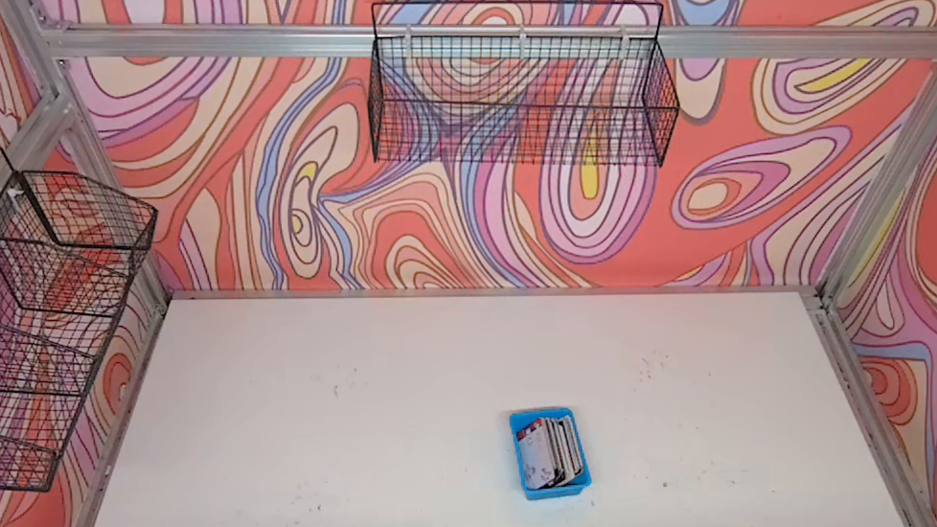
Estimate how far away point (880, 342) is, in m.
1.15
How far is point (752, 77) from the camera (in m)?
1.00
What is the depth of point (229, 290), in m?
1.27
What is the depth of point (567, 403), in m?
1.09
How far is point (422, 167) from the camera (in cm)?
110.3
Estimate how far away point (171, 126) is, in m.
1.03
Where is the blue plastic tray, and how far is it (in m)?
(552, 452), 0.984 m
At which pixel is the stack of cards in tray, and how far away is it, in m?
(552, 457), 0.976 m
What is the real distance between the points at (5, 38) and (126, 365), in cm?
50.8
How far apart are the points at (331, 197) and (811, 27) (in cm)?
73.3
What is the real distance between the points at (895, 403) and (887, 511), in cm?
21.3
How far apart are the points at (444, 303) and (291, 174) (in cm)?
34.6
